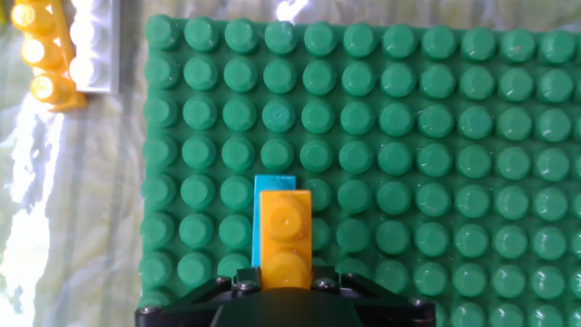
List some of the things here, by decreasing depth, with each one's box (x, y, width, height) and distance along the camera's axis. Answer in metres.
white toy brick: [69, 0, 52, 94], 0.353 m
green building baseplate: [140, 16, 441, 311], 0.323 m
blue toy brick: [251, 175, 45, 91], 0.305 m

